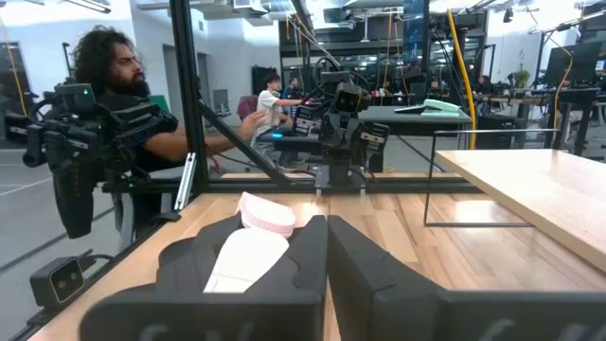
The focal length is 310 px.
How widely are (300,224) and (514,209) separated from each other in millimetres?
379

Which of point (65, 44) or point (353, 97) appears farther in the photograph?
point (65, 44)

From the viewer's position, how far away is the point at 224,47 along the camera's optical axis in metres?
5.51

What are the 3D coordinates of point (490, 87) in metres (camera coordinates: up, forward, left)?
(1.304, 4.720, -2.937)

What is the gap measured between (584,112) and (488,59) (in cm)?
156.5

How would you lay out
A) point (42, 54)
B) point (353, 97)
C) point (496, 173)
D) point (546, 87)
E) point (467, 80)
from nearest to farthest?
point (496, 173)
point (353, 97)
point (467, 80)
point (546, 87)
point (42, 54)

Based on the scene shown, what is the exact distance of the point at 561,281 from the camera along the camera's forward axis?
0.40 metres

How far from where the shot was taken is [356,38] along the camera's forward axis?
5.08 m

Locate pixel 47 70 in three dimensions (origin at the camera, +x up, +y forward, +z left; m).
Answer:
(1.541, 4.626, 3.859)

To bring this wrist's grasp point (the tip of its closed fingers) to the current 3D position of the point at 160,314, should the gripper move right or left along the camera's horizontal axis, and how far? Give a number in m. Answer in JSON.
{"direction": "left", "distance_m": 0.027}

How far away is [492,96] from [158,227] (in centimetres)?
539.9

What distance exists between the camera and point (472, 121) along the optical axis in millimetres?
978

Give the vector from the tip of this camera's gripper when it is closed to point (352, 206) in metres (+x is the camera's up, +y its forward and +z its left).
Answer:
(-0.059, 0.568, -0.104)

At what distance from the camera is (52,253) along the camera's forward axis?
2.14 meters

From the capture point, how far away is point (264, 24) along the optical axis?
5.41m

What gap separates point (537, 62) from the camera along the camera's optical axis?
4425 millimetres

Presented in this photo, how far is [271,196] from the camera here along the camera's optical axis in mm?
763

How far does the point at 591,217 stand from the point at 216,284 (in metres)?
0.33

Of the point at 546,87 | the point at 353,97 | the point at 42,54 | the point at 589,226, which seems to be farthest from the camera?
the point at 42,54

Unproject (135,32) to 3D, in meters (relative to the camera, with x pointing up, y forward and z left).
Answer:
(2.195, 4.801, 2.607)

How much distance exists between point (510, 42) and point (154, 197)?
5512mm

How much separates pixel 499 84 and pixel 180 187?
5361mm

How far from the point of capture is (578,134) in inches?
145.62

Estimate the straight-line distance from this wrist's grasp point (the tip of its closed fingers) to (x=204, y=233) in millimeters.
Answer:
397

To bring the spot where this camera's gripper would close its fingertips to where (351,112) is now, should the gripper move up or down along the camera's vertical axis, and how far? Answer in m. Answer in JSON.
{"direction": "up", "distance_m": 0.134}

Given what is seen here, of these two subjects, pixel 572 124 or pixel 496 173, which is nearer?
pixel 496 173

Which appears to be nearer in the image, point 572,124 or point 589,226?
point 589,226
